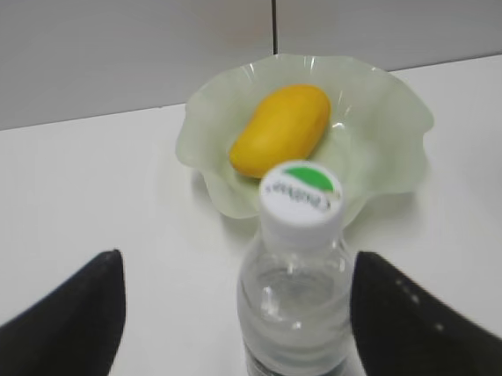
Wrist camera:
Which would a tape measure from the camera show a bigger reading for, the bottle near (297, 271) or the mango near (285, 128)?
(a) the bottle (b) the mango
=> b
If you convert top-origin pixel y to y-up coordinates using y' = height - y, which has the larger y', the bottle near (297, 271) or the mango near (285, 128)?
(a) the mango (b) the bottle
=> a
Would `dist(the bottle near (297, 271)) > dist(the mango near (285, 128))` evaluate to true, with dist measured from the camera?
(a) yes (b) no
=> b
